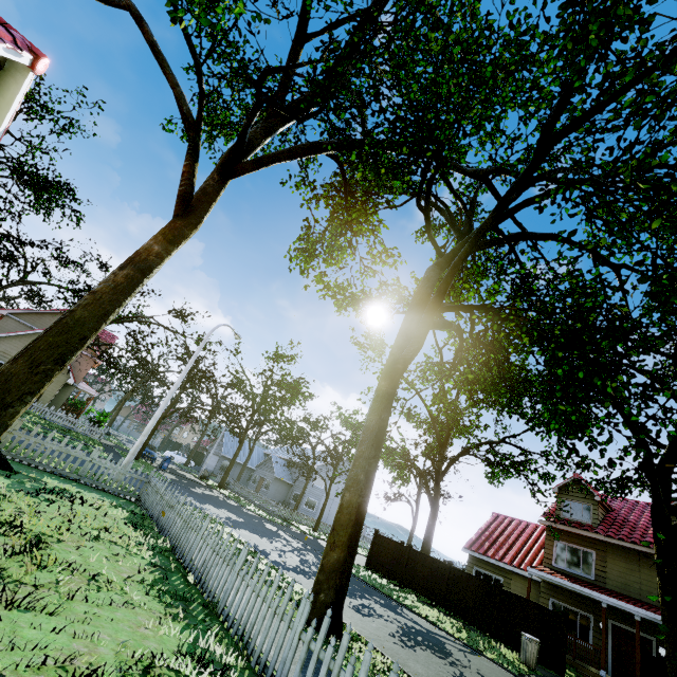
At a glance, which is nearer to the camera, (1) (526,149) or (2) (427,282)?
(2) (427,282)

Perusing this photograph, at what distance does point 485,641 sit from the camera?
43.6 ft

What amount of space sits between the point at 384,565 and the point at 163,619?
2040 cm

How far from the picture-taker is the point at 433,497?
24.9 metres

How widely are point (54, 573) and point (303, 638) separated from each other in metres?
3.46

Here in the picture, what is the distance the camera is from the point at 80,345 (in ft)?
32.2

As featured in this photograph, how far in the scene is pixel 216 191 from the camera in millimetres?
13273

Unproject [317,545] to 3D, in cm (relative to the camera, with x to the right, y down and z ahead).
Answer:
(-143, 1438, 2353)

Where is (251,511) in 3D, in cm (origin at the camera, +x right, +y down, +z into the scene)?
(-690, 1367, 2675)

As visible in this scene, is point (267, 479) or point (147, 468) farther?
point (267, 479)

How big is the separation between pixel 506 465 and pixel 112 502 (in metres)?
25.1

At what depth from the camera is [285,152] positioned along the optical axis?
13.6 metres

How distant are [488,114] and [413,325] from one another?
6.39m

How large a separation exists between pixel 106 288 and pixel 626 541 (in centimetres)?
2616

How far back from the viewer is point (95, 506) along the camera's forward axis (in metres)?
8.87

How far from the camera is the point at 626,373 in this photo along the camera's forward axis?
25.6 ft

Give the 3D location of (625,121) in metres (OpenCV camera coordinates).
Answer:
(7.16, -5.42, 8.44)

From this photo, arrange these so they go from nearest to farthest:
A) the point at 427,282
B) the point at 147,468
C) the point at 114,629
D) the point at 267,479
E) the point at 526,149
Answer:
1. the point at 114,629
2. the point at 427,282
3. the point at 526,149
4. the point at 147,468
5. the point at 267,479

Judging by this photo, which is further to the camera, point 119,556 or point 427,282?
point 427,282

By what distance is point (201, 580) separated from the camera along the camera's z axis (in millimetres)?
6582

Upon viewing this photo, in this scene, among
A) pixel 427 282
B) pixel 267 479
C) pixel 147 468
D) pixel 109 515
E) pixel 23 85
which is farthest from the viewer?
pixel 267 479

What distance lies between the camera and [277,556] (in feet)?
44.5

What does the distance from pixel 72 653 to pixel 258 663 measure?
241cm
